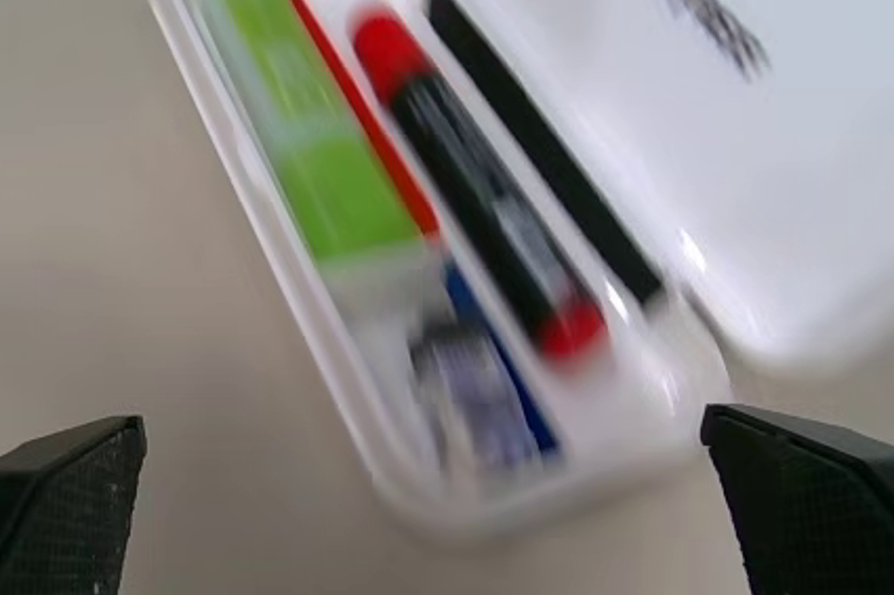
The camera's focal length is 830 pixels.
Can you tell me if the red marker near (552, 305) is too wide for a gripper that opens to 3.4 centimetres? No.
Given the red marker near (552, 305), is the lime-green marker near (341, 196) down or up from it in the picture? Up.
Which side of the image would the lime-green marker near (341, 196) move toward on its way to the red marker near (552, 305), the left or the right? Right.
